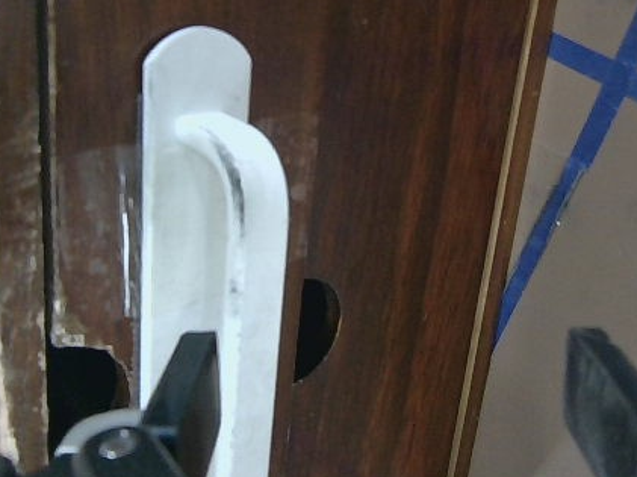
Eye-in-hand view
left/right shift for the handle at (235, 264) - Left by 35 millimeters
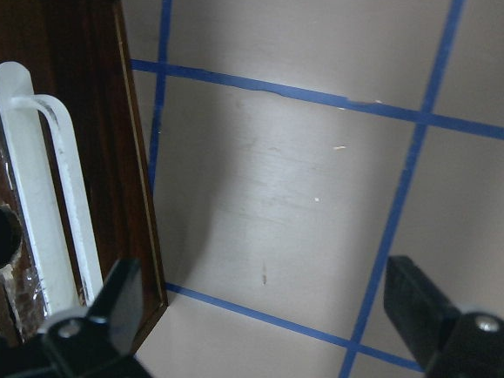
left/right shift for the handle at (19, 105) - Left by 141 millimeters
